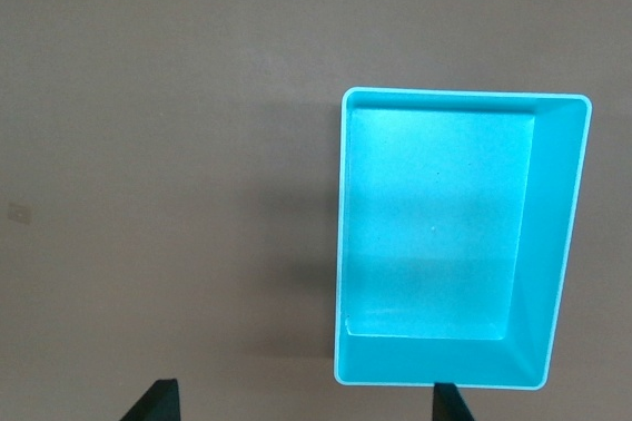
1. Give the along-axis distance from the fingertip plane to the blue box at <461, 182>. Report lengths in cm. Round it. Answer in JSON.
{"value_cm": 37}
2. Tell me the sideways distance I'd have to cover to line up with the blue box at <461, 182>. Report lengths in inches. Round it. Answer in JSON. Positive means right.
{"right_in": 6}
